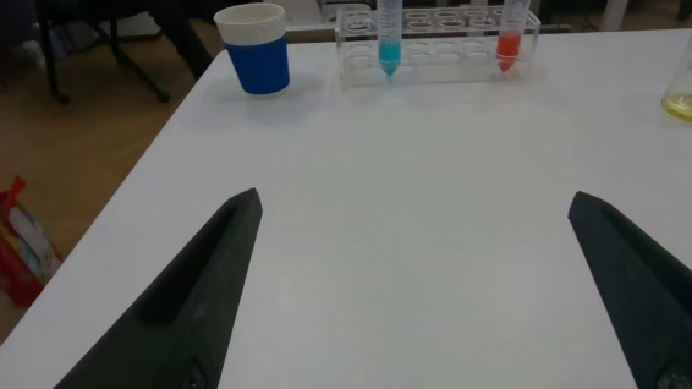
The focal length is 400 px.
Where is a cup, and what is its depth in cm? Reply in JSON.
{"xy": [251, 23], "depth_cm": 41.7}
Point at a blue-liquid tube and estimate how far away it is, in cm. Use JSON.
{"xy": [393, 60], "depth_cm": 48.3}
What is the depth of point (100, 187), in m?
1.54
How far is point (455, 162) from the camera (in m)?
0.39
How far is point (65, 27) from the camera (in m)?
2.50
